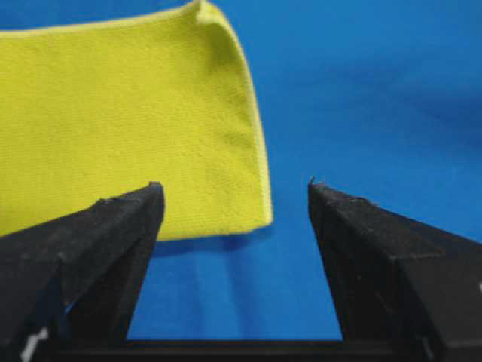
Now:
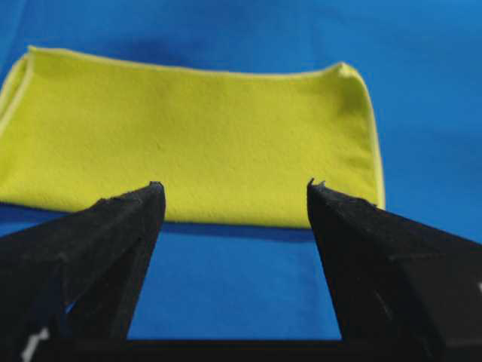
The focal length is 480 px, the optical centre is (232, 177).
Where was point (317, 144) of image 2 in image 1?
[185, 119]
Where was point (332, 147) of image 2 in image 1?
[204, 120]
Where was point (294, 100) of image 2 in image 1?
[151, 55]
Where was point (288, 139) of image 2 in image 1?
[147, 117]
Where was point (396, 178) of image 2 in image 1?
[291, 138]
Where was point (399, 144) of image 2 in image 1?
[293, 88]
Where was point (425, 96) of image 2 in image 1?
[326, 8]
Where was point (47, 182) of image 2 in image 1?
out of view
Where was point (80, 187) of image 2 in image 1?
out of view
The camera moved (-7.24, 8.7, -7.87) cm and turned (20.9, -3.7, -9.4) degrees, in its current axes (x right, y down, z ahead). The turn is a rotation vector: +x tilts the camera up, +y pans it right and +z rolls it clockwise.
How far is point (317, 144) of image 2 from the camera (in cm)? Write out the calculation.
Same point in image 1: (185, 119)
Lens distortion: small
Without the rotation = (185, 119) rotated by (-20.9, 3.7, 9.4) degrees = (211, 291)
Disparity in y = 291 - 144 = 147 px
Pixels from centre = 291 - 177 = 114 px
Depth = (focal length × move down - pixels from centre × move ahead) / disparity = (480 × 8.7 - 114 × (-7.87)) / 147 = (4176 - (-897.18)) / 147 = 5073.18 / 147 = 34.5 cm
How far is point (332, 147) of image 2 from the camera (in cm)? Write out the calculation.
Same point in image 1: (204, 120)
Lens distortion: small
Without the rotation = (204, 120) rotated by (-20.9, 3.7, 9.4) degrees = (230, 296)
Disparity in y = 296 - 147 = 149 px
Pixels from centre = 296 - 177 = 119 px
Depth = (focal length × move down - pixels from centre × move ahead) / disparity = (480 × 8.7 - 119 × (-7.87)) / 149 = (4176 - (-936.53)) / 149 = 5112.53 / 149 = 34.3 cm
